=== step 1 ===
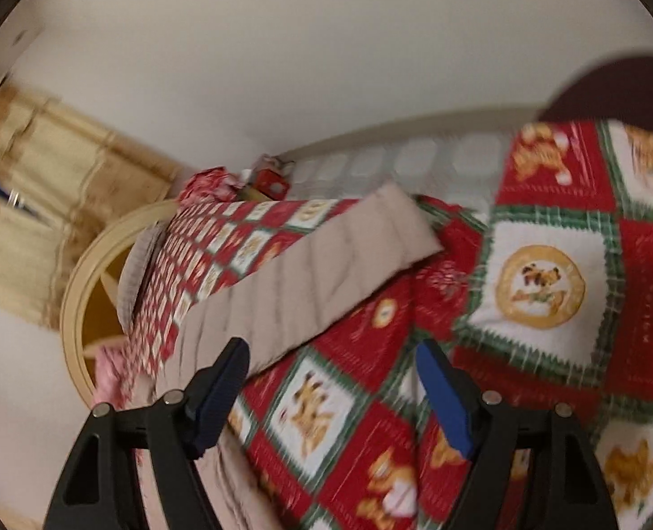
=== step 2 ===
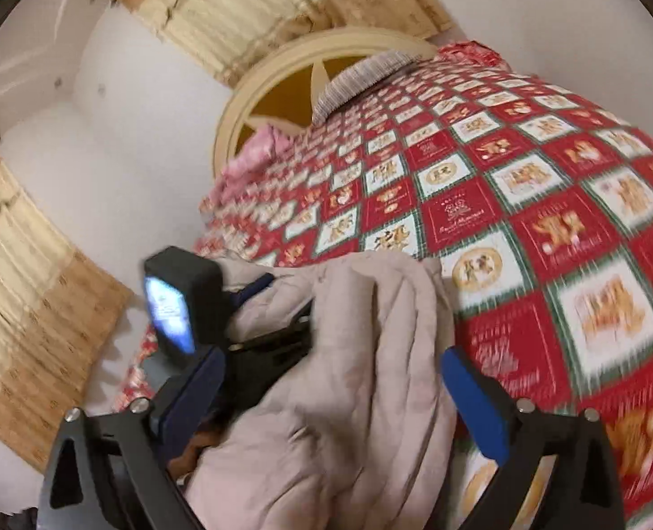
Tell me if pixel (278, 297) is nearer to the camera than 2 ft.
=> yes
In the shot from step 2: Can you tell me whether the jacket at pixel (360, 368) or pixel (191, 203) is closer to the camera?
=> The jacket at pixel (360, 368) is nearer the lens.
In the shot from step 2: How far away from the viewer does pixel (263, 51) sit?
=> 4.4 ft, roughly.
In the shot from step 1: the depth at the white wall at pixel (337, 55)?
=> Its depth is about 2.8 ft.
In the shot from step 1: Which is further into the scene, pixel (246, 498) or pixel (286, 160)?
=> The more distant is pixel (286, 160).
